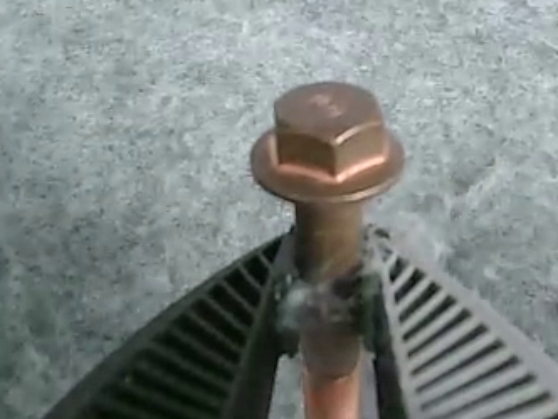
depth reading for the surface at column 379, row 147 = 11 cm
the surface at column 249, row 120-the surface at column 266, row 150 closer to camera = The surface at column 266, row 150
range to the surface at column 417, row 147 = 23 cm
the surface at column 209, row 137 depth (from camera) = 21 cm
